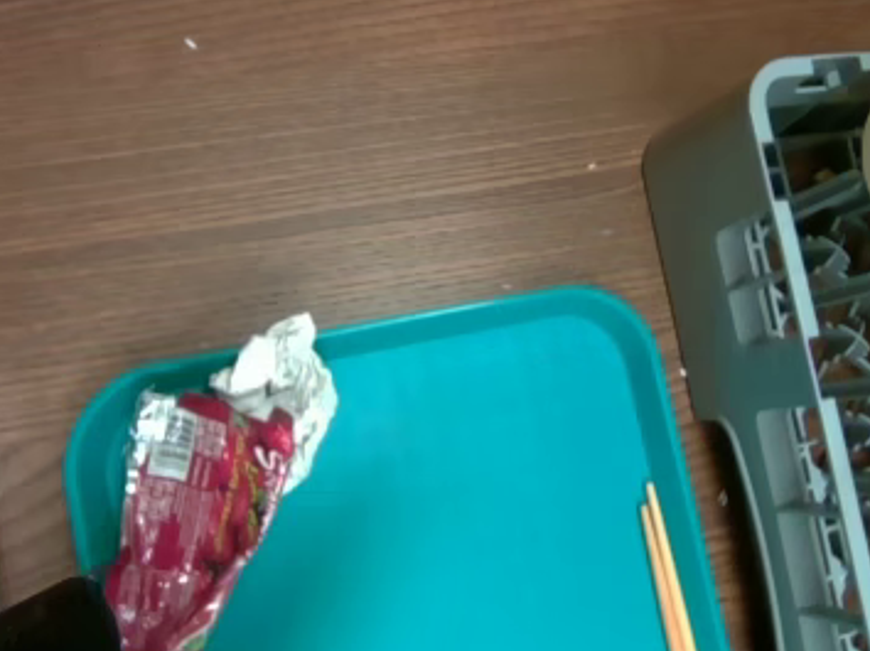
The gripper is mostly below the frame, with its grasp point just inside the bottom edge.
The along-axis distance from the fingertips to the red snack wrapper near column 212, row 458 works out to 22.8 cm.
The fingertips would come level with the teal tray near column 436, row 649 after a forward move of 22.4 cm.
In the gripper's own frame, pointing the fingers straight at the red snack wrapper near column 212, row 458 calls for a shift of 12.8 cm to the left and 13.3 cm down.
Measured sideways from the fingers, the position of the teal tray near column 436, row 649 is 3.1 cm to the left.
